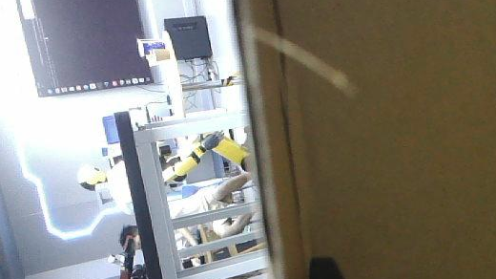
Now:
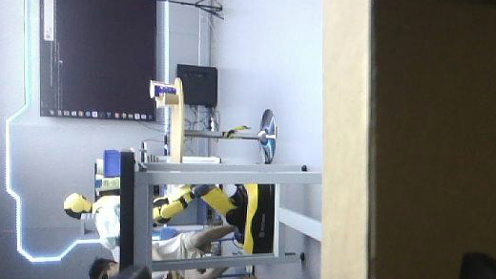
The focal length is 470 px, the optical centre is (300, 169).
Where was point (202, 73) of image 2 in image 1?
[191, 23]
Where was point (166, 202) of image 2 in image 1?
[178, 160]
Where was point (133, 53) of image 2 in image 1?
[116, 14]
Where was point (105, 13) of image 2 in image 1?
out of view
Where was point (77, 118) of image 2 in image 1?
[76, 92]
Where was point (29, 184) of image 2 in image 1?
[43, 165]
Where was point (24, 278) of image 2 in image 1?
[60, 256]
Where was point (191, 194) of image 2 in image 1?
[201, 148]
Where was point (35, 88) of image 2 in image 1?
[27, 69]
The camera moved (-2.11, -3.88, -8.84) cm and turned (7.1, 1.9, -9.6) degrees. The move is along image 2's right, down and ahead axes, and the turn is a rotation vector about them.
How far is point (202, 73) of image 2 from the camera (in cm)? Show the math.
Same point in image 1: (191, 23)
Lens distortion: small
Without the rotation = (191, 23) rotated by (-7.1, -1.9, 9.6) degrees = (199, 67)
Disparity in y = 67 - 73 = -6 px, too small to triangulate
Estimated depth: about 592.5 cm
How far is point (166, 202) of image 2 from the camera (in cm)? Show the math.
Same point in image 1: (178, 160)
Lens distortion: small
Without the rotation = (178, 160) rotated by (-7.1, -1.9, 9.6) degrees = (159, 196)
Disparity in x = 159 - 166 = -7 px, too small to triangulate
Estimated depth: about 471.7 cm
